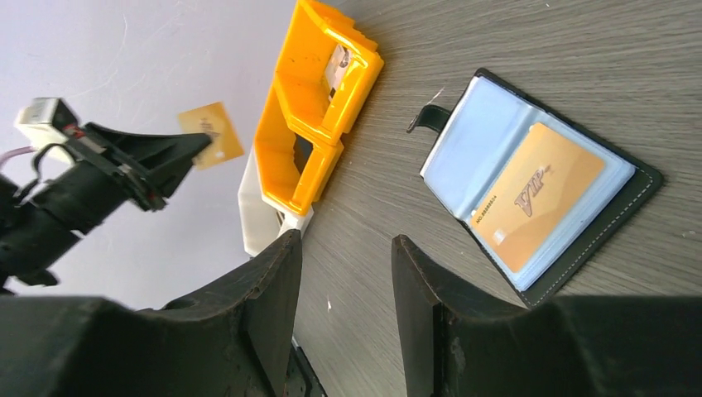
Prompt: Looking at a transparency of this image from the side where it reads correctly, is the tan credit card at [551, 169] to the left or right?
1: left
2: right
Response: 2

Prompt: If you kept only the pixel columns with index below width / 2, would the tan credit card at [551, 169] still be visible?
1: no
2: yes
Response: 1

